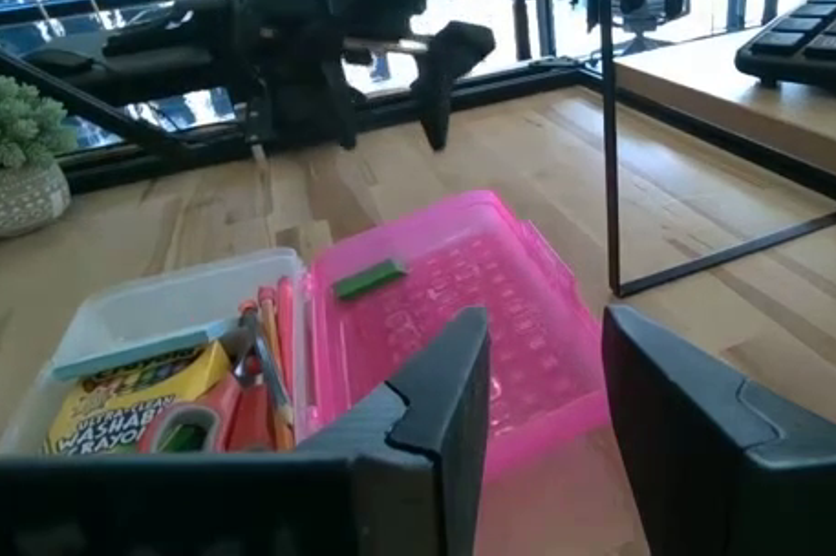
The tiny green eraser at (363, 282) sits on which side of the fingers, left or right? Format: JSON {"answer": "left"}
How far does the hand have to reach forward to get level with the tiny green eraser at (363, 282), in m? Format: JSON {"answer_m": 0.266}
